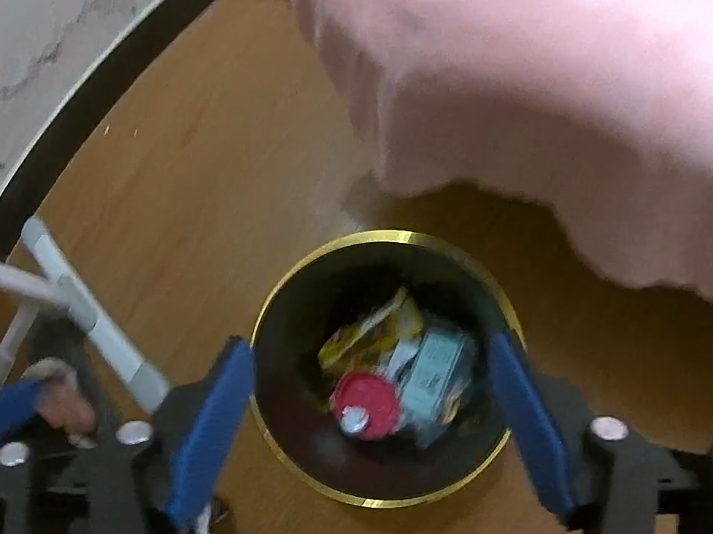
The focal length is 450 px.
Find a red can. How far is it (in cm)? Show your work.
Position in the image: (368, 404)
Edges: (329, 396), (400, 415)
Span in pixels = sqrt((400 - 329)^2 + (415 - 396)^2) = 73 px
Real span ≈ 9.0 cm
Distance = focal length * real span / span in pixels = 450 * 9.0 / 73 = 55.5 cm
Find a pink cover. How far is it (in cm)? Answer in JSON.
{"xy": [664, 45], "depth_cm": 22.8}
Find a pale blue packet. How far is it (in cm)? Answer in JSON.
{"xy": [438, 371], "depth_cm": 50.8}
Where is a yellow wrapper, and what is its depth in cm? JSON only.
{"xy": [372, 331], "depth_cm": 53.1}
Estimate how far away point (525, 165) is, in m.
0.343
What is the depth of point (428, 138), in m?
0.369
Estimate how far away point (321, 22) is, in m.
0.377
